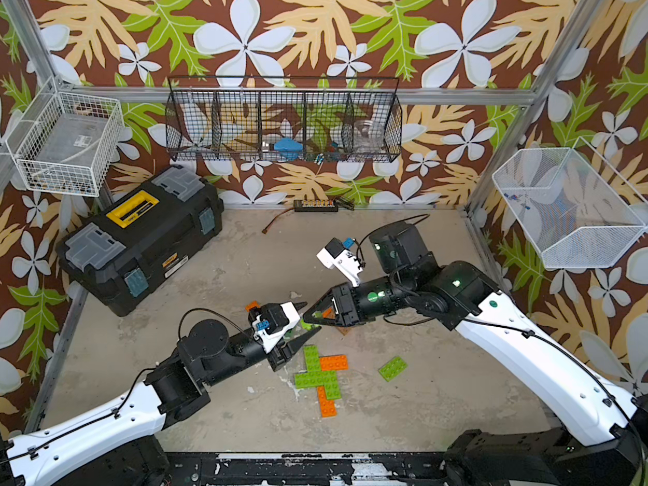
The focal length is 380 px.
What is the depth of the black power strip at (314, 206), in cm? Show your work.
Edge pixels: (292, 206), (336, 206)
Physical span ≈ 14.2 cm
Span in pixels = 336 - 292 = 44 px
Depth = focal length * physical span / span in pixels = 380 * 14.2 / 44 = 122.6 cm
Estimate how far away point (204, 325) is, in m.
0.54
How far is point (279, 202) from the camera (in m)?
1.27
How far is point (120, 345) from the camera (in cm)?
93.8
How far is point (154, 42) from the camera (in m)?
0.87
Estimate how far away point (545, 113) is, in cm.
95.3
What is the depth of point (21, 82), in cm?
83.8
